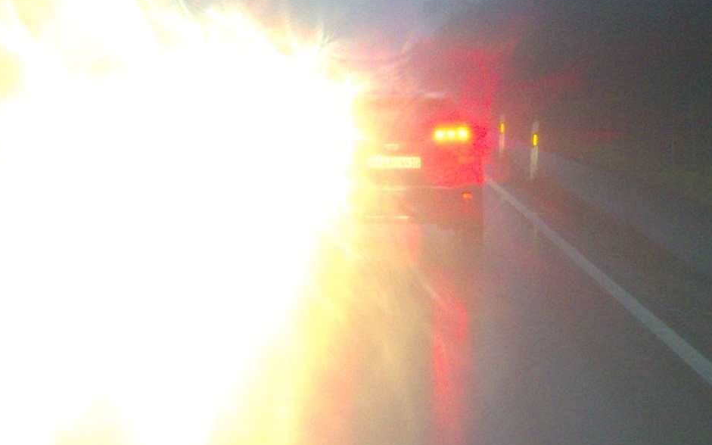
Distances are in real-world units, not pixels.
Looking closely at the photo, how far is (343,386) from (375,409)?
1.19ft

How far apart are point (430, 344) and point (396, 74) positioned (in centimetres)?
249

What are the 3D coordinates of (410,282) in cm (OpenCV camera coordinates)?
(51, 55, 2420)

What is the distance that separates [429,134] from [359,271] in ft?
4.62

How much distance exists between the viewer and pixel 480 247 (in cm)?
2388

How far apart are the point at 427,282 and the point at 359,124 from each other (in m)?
1.59

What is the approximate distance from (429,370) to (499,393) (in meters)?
0.69

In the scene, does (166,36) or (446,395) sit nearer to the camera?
(446,395)

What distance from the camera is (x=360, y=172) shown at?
2399cm

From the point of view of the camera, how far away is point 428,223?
24273 mm

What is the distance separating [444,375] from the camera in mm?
23966

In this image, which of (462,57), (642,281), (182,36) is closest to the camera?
(642,281)

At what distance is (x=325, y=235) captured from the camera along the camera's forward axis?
2399cm

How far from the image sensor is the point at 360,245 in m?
23.9

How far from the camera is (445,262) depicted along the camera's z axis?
24.1 meters

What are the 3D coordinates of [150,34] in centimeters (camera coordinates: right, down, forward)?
(-306, -279, 3864)

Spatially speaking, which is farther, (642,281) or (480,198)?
(480,198)

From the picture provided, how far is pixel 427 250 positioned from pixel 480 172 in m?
0.87

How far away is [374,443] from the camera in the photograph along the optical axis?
2381cm

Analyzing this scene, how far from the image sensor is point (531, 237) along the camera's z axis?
23927 millimetres

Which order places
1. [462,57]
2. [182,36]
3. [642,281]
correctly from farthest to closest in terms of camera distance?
[182,36] → [462,57] → [642,281]

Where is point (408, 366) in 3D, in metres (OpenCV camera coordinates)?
(0.49, 1.31, 23.94)

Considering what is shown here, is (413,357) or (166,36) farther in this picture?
(166,36)
